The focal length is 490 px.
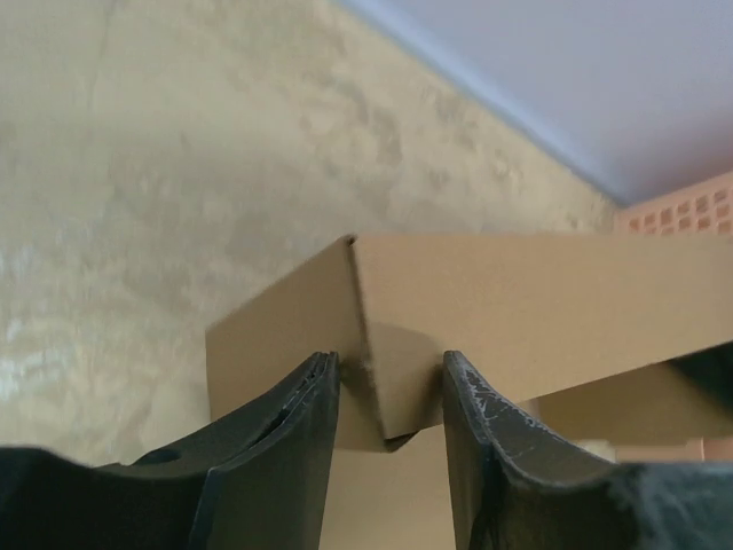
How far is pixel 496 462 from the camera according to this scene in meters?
0.07

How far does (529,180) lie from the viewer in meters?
0.53

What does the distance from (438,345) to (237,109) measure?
260mm

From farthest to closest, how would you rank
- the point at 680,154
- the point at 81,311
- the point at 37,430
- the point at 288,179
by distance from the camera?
the point at 680,154
the point at 288,179
the point at 81,311
the point at 37,430

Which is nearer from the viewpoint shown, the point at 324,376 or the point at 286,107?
the point at 324,376

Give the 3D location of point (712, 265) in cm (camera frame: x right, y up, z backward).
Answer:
(18.6, 0.5, -24.6)

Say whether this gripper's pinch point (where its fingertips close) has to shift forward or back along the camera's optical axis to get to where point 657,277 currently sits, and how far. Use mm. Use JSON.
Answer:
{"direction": "forward", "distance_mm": 67}

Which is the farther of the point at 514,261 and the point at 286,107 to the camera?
the point at 286,107

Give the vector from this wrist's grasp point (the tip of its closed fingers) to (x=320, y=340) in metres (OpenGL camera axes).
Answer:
(-0.022, 0.005, -0.014)

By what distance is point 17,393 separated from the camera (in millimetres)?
239

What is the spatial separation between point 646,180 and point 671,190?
0.05m

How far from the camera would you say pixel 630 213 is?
0.60 metres

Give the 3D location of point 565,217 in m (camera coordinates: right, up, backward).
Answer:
(0.232, 0.068, -0.556)

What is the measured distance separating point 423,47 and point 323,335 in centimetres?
40.9

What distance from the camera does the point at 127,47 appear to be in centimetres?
31.0

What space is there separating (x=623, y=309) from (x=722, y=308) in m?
0.09

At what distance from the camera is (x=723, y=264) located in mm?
251

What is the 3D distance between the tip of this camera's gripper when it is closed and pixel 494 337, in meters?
0.04

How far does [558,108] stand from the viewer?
0.55 m

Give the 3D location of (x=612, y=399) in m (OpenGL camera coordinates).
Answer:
(0.171, -0.087, -0.326)

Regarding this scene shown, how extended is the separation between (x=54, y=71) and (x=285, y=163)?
13.7 centimetres

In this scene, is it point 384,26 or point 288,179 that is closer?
point 288,179

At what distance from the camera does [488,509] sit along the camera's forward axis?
63mm

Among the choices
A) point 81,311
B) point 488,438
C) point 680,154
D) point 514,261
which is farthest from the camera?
point 680,154

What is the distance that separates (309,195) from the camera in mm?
359

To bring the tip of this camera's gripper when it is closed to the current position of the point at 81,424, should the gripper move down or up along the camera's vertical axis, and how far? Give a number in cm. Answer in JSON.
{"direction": "down", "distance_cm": 4.6}

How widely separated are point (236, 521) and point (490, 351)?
10.9 centimetres
